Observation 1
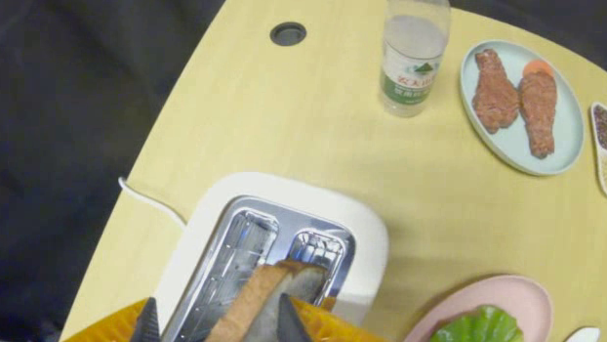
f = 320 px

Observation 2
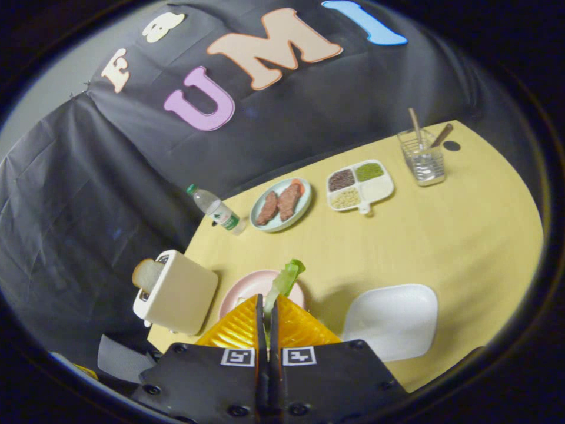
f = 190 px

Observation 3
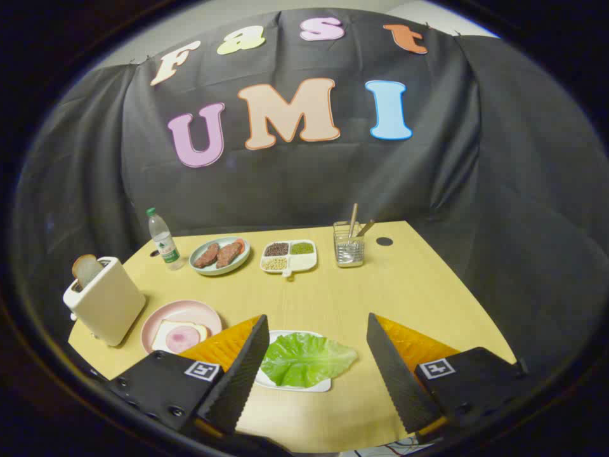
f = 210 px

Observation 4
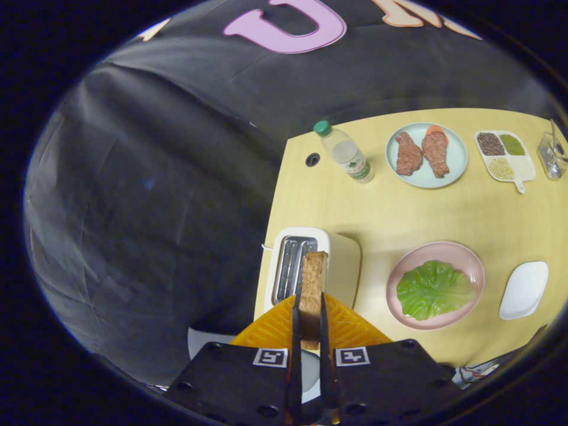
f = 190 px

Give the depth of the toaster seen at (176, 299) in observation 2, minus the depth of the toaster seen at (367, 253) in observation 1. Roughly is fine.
19 centimeters.

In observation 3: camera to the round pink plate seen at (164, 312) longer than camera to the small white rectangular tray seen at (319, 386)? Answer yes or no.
Yes.

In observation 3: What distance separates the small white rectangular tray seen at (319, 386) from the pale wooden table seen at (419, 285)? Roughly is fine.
About 36 centimeters.

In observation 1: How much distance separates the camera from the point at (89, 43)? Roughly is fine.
About 44 centimeters.

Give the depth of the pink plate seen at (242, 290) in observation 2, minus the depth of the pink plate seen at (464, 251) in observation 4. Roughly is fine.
17 centimeters.

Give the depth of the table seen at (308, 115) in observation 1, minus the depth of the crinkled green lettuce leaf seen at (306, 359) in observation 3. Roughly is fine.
12 centimeters.

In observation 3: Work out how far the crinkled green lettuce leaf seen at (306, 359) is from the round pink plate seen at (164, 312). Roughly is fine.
About 36 centimeters.

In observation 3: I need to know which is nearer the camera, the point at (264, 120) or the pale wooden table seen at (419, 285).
The pale wooden table seen at (419, 285).

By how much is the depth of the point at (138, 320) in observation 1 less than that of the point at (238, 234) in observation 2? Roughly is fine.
52 centimeters.

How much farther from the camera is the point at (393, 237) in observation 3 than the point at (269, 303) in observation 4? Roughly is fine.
35 centimeters.

